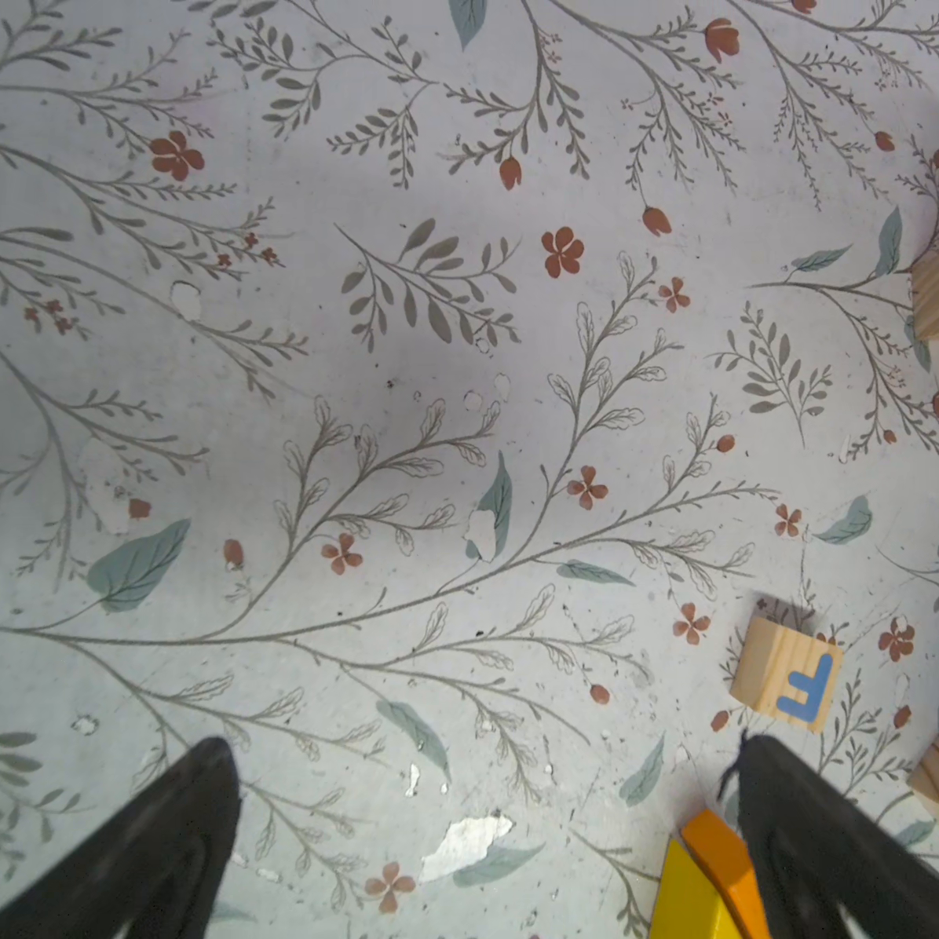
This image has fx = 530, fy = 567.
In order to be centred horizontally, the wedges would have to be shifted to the left.
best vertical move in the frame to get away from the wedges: up
